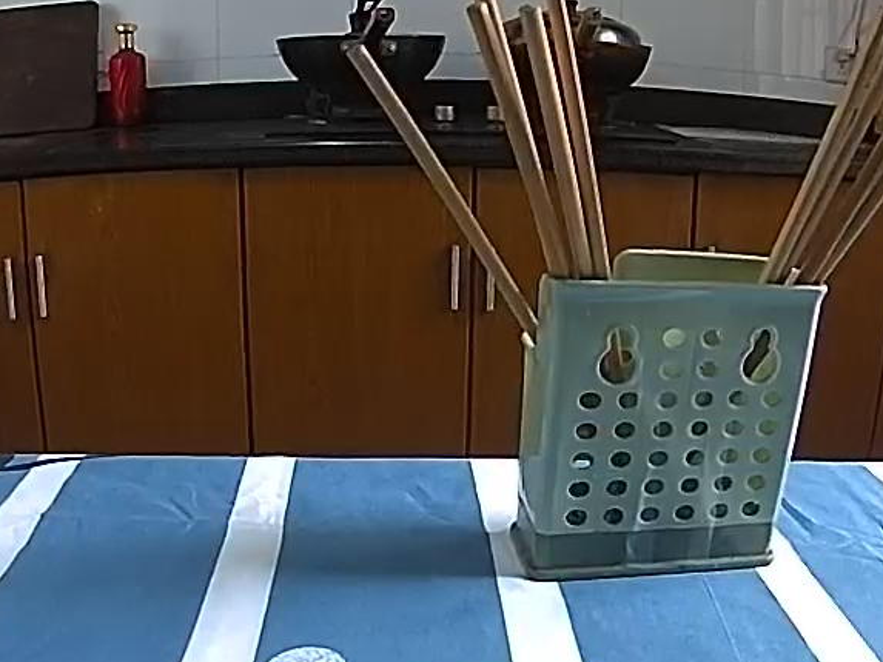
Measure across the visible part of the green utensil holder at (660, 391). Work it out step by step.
Physical size ≈ 15.4 cm
Edges: (658, 571), (678, 253)
Size in the image = √((678 - 658)² + (571 - 253)²) = 319 px
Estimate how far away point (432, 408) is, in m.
1.615
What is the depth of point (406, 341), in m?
1.573
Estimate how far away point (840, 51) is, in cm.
190.7
